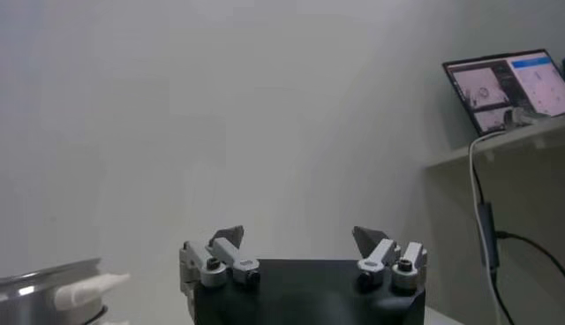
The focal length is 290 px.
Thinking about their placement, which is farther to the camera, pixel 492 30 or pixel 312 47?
pixel 492 30

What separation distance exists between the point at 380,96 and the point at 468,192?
1.207ft

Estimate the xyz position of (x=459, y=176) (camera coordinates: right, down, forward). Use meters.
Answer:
(0.497, 0.029, 0.832)

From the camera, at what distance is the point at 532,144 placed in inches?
25.12

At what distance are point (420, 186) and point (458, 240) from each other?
6.93 inches

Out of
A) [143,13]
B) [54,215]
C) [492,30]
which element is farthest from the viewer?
[492,30]

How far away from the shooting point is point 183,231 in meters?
0.69

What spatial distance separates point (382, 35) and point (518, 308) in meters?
0.86

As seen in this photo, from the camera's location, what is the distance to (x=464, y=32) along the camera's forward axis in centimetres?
94.7

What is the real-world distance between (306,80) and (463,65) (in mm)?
474

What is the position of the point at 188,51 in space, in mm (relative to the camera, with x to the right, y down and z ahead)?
(-259, -304, 776)

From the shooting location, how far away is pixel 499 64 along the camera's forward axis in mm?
891

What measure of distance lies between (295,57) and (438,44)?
0.47 meters

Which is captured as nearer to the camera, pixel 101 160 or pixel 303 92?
pixel 101 160

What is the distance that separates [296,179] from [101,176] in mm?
465

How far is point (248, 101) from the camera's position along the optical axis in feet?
2.55

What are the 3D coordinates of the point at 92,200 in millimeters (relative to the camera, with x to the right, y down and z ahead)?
(-448, 79, 672)

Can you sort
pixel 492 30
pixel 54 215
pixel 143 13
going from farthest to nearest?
pixel 492 30 > pixel 143 13 > pixel 54 215

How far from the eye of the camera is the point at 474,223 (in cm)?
81.0

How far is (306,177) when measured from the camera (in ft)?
2.50

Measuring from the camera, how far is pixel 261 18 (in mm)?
831

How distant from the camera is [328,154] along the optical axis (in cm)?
78.4
